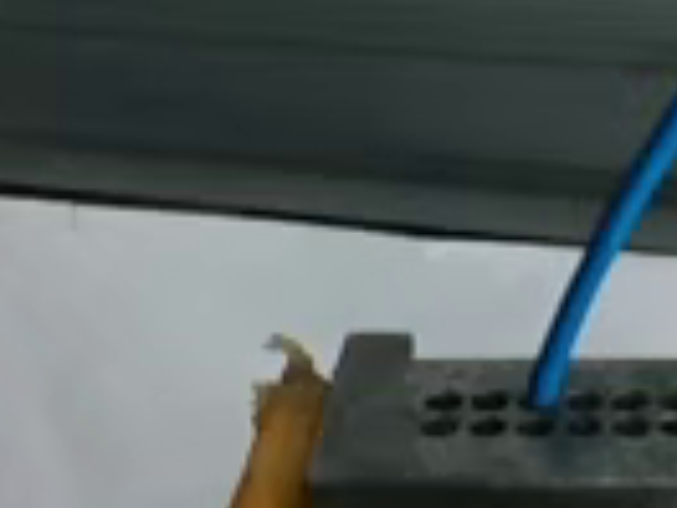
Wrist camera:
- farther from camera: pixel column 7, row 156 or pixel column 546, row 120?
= pixel column 7, row 156
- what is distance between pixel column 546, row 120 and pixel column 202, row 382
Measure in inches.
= 4.7
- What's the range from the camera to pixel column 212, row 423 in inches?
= 16.0
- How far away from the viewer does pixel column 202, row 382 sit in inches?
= 15.9
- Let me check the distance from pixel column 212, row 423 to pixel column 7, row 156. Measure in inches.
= 3.5
